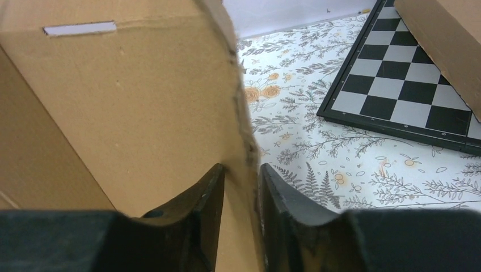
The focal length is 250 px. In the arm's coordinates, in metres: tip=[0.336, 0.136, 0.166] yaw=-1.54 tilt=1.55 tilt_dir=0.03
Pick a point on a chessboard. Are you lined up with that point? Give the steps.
Chessboard: pixel (391, 96)
Going straight down, the gripper lands at: (241, 168)
Gap right in the picture ≈ 0.154 m
Gap up in the picture ≈ 0.156 m
Picture right, in the arm's axes = (cos(yaw), sin(yaw)) = (cos(-1.54), sin(-1.54)) = (0.031, -1.000)
Picture up, in the arm's axes = (-sin(yaw), cos(yaw)) = (1.000, 0.031)
Move = gap right × picture right + gap up × picture up = 0.154 × (0.031, -1.000) + 0.156 × (1.000, 0.031) = (0.161, -0.149) m
New position = tip + move = (0.336, 0.136) + (0.161, -0.149) = (0.497, -0.013) m
Length of the move = √(0.161² + (-0.149)²) = 0.219 m
Lined up (within 0.02 m)? 0.219 ≥ 0.02, so no
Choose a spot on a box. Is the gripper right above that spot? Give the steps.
Box: pixel (441, 21)
Going straight down, the gripper lands at: (241, 168)
Gap right in the picture ≈ 0.223 m
Gap up in the picture ≈ 0.212 m
Picture right, in the arm's axes = (cos(yaw), sin(yaw)) = (cos(-1.54), sin(-1.54)) = (0.031, -1.000)
Picture up, in the arm's axes = (-sin(yaw), cos(yaw)) = (1.000, 0.031)
Move = gap right × picture right + gap up × picture up = 0.223 × (0.031, -1.000) + 0.212 × (1.000, 0.031) = (0.219, -0.216) m
New position = tip + move = (0.336, 0.136) + (0.219, -0.216) = (0.555, -0.080) m
Length of the move = √(0.219² + (-0.216)²) = 0.308 m
Lined up (within 0.02 m)? 0.308 ≥ 0.02, so no
